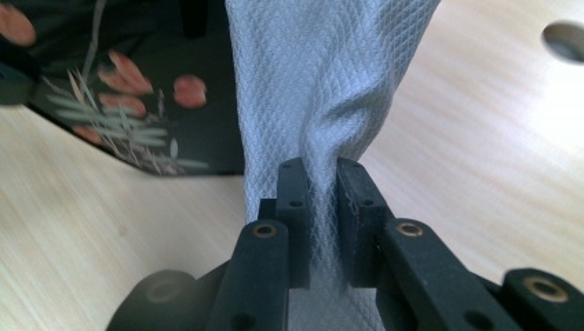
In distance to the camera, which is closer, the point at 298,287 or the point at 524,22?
the point at 298,287

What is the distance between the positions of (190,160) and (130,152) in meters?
0.036

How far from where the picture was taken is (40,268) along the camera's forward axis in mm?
187

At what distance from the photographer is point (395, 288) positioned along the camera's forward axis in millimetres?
65

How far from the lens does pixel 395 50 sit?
96mm

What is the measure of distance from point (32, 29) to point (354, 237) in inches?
5.69

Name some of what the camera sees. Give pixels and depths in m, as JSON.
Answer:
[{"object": "flowered tray", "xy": [124, 88], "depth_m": 0.143}, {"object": "diamond-weave cloth", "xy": [324, 83], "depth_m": 0.097}]

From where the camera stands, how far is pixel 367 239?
74 millimetres

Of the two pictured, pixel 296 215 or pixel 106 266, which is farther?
pixel 106 266

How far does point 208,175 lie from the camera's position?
0.697 feet

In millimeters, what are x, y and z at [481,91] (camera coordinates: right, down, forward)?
(154, -59, 241)

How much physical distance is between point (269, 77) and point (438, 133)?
0.547 feet

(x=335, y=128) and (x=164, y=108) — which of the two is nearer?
(x=335, y=128)

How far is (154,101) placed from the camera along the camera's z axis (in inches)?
5.89

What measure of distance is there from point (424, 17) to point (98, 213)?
0.718ft

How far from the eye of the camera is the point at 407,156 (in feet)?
0.717

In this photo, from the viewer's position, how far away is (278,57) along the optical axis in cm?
10.7

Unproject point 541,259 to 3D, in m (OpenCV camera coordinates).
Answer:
(0.158, 0.060, 0.188)
